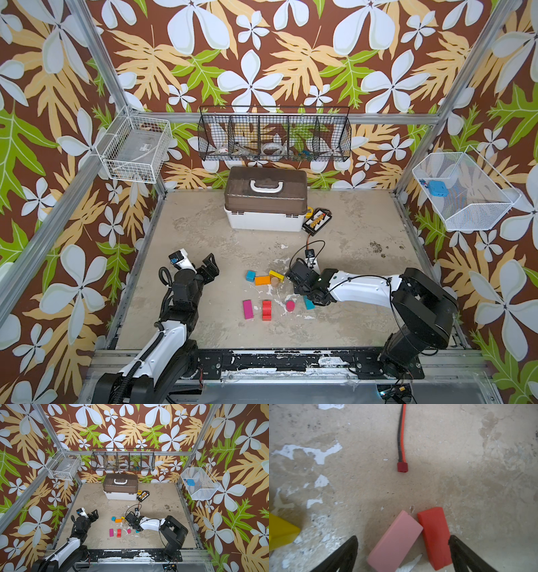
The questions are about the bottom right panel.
- Could you tell me how far to the left or right the pink bar at <395, 542> is from the fingers (cm)?
- Looks like 0.7 centimeters left.
- Could you tell me how far to the left or right the red bar at <434, 538> is from the fingers (cm)?
- Looks like 3.7 centimeters right.
- Could you tell me how far to the left or right the red plug at <402, 467> is from the fingers (cm)?
- Looks like 0.1 centimeters right.
- Up or down, and how much, to bring the fingers in line with the pink bar at <395, 542> in the wrist camera picture (cm)?
- Move 0.6 centimeters down.
